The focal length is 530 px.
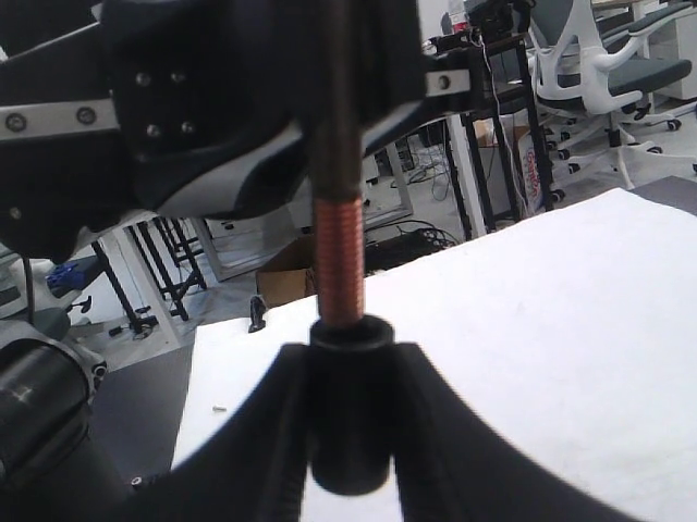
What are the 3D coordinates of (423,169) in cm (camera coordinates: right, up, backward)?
(46.3, 42.3, -334.8)

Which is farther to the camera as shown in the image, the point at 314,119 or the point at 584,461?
the point at 584,461

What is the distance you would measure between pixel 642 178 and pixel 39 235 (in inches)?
94.73

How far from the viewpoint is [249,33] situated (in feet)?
0.295

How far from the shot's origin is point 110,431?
22.12 inches

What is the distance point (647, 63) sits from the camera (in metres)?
2.151

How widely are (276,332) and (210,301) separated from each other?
1973 mm

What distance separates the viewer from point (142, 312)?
2.582 meters

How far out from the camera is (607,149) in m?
2.358

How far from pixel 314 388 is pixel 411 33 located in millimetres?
68

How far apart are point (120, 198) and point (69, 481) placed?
316 millimetres

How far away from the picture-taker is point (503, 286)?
59.1 centimetres

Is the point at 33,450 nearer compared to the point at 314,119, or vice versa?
the point at 314,119

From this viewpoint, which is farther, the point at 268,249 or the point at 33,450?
the point at 268,249

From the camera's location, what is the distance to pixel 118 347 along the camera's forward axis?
2403mm

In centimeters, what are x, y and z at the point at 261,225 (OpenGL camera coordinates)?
(-54.5, 6.9, -335.0)

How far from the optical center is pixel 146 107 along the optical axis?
12.6 centimetres
